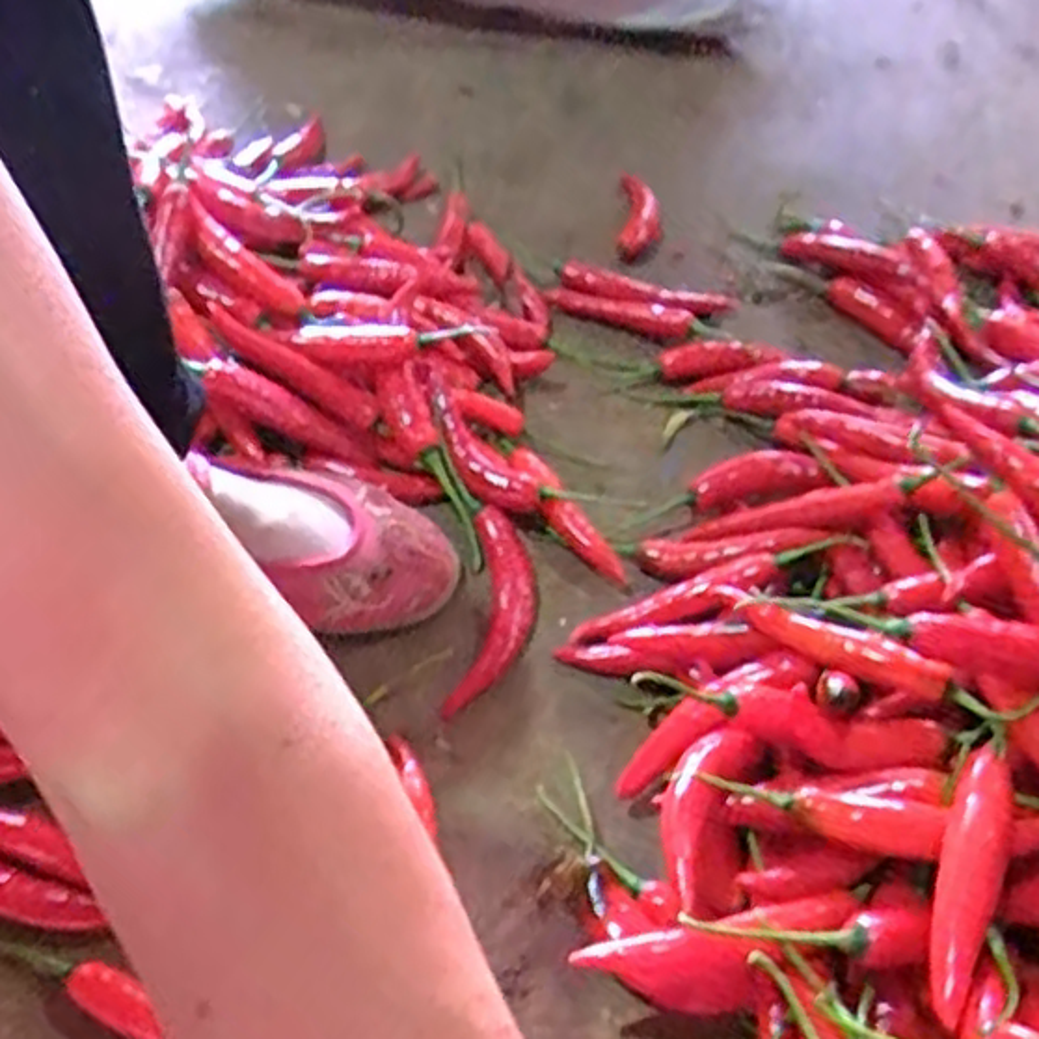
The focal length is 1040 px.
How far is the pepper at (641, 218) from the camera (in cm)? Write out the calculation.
Edges: (635, 175), (630, 262)
True size ≈ 6.6 cm
Size in pixels = √((635 − 630)² + (262 − 175)²) = 87 px
Depth = focal length × true size / size in pixels = 1040 × 6.6 / 87 = 78.9 cm
